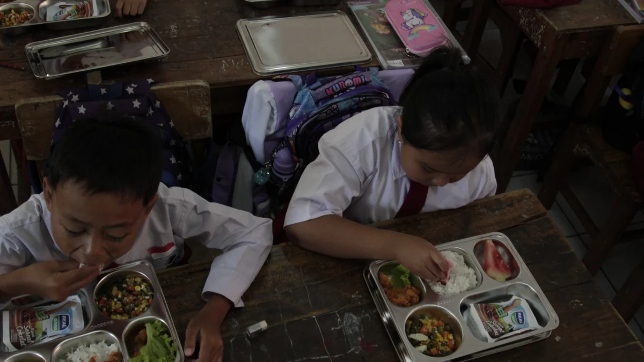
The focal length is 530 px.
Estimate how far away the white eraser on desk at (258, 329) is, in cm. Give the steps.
Endpoints: (246, 334), (267, 322)
Physical size ≈ 5.0 cm
Size in the image = √((267 − 246)² + (334 − 322)²) = 24 px
Depth = focal length × physical size ÷ size in the image = 530 × 5.0 ÷ 24 = 110.4 cm
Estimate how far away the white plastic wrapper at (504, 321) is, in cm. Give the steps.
Endpoints: (471, 328), (532, 311)
Physical size ≈ 14.6 cm
Size in the image = √((532 − 471)² + (328 − 311)²) = 63 px
Depth = focal length × physical size ÷ size in the image = 530 × 14.6 ÷ 63 = 122.8 cm
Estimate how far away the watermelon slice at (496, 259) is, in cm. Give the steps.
Endpoints: (484, 242), (509, 278)
Physical size ≈ 11.0 cm
Size in the image = √((509 − 484)² + (278 − 242)²) = 44 px
Depth = focal length × physical size ÷ size in the image = 530 × 11.0 ÷ 44 = 132.5 cm
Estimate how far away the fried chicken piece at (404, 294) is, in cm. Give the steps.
Endpoints: (386, 297), (420, 294)
Physical size ≈ 7.9 cm
Size in the image = √((420 − 386)² + (297 − 294)²) = 34 px
Depth = focal length × physical size ÷ size in the image = 530 × 7.9 ÷ 34 = 123.1 cm
